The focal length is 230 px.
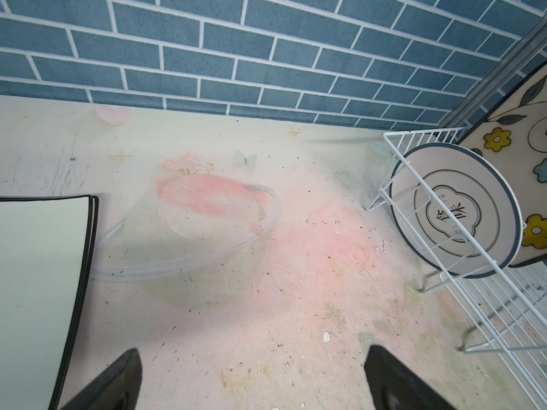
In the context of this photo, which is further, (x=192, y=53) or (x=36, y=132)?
(x=192, y=53)

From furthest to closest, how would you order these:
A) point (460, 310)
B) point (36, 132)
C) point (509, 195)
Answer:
point (460, 310)
point (36, 132)
point (509, 195)

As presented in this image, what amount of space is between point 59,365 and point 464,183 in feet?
1.57

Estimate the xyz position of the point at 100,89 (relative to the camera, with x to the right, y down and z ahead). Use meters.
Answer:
(-0.301, -0.187, 0.390)

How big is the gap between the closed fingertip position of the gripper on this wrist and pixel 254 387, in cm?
17.8

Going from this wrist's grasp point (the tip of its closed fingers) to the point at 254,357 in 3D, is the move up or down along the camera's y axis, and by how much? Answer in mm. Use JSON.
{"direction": "down", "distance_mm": 97}

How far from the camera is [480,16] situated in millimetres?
515

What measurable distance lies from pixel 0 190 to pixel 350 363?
463mm

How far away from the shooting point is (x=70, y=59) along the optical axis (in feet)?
1.14

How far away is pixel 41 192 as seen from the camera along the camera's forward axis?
265 mm

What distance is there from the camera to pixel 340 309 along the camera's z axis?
30.5cm

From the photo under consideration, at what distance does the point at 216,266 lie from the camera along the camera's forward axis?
283 millimetres

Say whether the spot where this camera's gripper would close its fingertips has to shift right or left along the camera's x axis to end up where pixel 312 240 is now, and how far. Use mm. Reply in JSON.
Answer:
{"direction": "right", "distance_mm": 67}

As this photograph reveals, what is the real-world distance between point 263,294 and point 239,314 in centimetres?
3.9

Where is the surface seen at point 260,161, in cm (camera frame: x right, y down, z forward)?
(-2.6, -7.1, 42.1)

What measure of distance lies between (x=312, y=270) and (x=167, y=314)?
195mm

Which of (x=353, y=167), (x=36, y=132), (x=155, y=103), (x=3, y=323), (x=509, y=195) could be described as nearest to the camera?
(x=3, y=323)

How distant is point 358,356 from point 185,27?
50.1cm

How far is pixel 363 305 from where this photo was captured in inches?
12.55

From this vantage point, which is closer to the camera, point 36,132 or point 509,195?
point 509,195

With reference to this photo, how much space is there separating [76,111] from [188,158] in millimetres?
190

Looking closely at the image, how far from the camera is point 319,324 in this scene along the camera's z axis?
0.931 feet

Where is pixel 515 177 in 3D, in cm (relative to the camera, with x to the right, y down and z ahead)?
(39.3, -3.9, 41.9)

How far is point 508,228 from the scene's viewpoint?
28.6 centimetres

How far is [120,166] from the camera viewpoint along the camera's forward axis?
32.3 cm

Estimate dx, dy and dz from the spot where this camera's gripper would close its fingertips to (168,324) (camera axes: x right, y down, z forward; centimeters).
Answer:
(-10.4, 6.2, 13.9)
